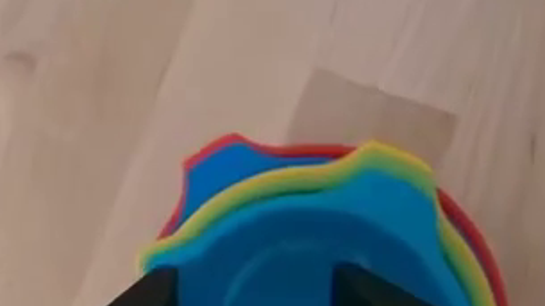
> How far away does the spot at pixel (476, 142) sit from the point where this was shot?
about 7.4 inches
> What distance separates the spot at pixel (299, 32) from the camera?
about 7.7 inches
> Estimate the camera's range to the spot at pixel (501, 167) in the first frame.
about 7.3 inches
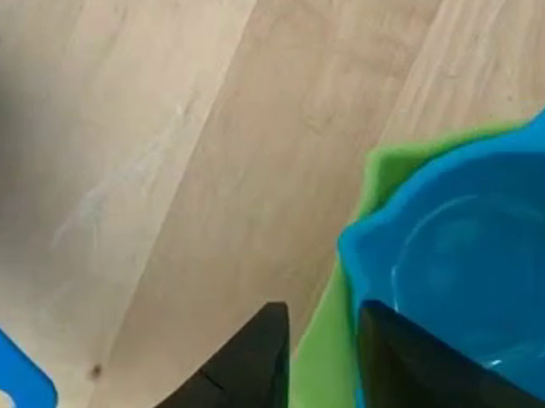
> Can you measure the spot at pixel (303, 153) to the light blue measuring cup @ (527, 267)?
about 2.6 inches
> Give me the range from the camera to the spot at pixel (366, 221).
about 4.4 inches
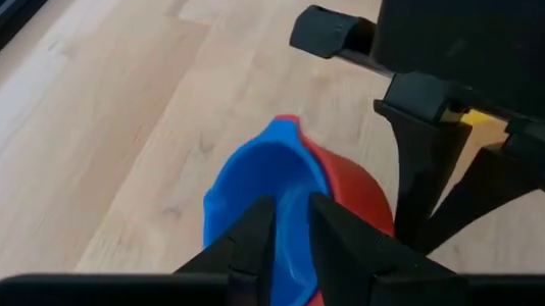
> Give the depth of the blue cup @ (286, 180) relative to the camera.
about 6.0 inches
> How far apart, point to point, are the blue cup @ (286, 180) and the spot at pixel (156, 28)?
about 8.0 inches
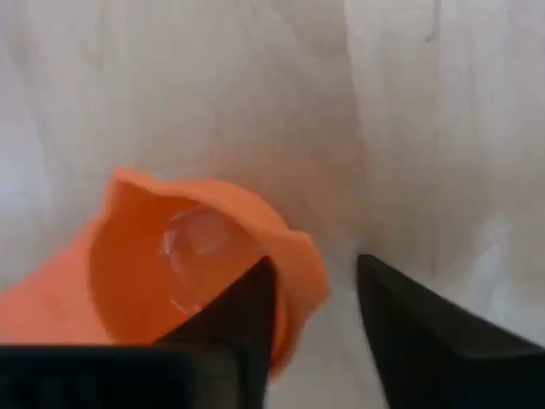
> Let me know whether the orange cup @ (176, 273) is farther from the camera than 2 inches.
yes
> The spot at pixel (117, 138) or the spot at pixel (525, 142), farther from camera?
the spot at pixel (117, 138)
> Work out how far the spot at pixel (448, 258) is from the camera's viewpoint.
about 3.9 inches
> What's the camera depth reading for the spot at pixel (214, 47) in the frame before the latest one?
about 10.6 inches
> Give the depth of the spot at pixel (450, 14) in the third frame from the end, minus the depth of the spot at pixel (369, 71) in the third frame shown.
-4.1 inches
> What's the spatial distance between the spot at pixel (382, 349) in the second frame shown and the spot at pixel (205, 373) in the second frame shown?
about 1.2 inches
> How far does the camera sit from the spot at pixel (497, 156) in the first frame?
about 7.3 inches
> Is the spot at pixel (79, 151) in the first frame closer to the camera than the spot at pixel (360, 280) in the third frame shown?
no
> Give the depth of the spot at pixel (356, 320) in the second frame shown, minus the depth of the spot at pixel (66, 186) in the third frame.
-4.1 inches
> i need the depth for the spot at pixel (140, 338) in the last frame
about 4.2 inches
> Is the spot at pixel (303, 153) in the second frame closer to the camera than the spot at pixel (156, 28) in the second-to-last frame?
yes
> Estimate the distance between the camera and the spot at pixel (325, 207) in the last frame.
about 4.1 inches
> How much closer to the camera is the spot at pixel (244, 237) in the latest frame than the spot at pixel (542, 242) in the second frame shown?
0.9 inches
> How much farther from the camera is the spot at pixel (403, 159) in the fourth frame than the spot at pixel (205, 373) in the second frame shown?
0.9 inches
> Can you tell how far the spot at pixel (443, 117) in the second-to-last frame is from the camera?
about 4.9 inches
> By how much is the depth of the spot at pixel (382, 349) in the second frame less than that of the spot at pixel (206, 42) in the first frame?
4.4 inches
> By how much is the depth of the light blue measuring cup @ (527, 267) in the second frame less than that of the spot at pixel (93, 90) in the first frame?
2.7 inches
